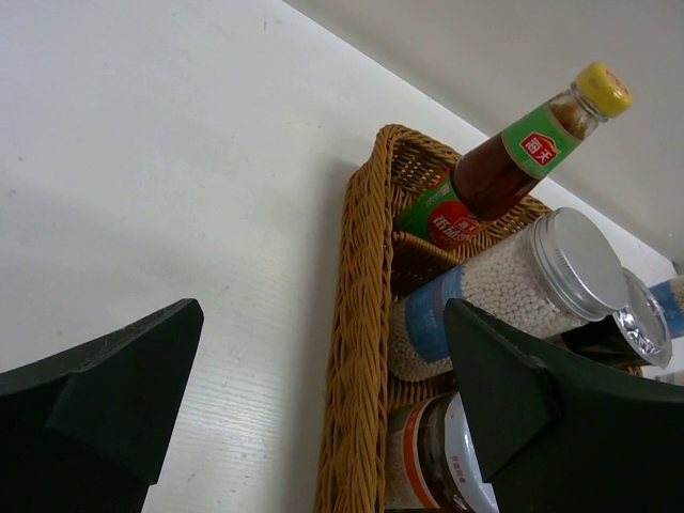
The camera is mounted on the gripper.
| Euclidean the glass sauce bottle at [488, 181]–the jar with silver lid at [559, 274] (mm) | 106 |
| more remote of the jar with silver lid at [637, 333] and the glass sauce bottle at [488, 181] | glass sauce bottle |
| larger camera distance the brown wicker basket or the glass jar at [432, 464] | brown wicker basket |
